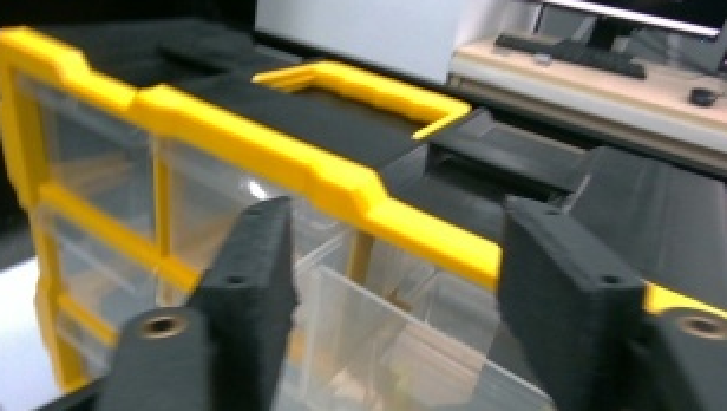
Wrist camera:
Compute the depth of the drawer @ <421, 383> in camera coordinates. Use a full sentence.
The distance from the camera to the drawer @ <421, 383> is 6.9 inches.
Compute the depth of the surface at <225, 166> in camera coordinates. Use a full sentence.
The distance from the camera to the surface at <225, 166> is 8.9 inches.
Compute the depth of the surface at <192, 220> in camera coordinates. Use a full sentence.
The distance from the camera to the surface at <192, 220> is 10.6 inches.
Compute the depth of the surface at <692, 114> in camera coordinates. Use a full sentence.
The distance from the camera to the surface at <692, 114> is 46.8 inches.
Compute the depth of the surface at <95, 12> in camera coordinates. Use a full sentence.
The distance from the camera to the surface at <95, 12> is 51.8 inches.
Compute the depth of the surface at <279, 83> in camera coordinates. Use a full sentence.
The distance from the camera to the surface at <279, 83> is 12.0 inches.
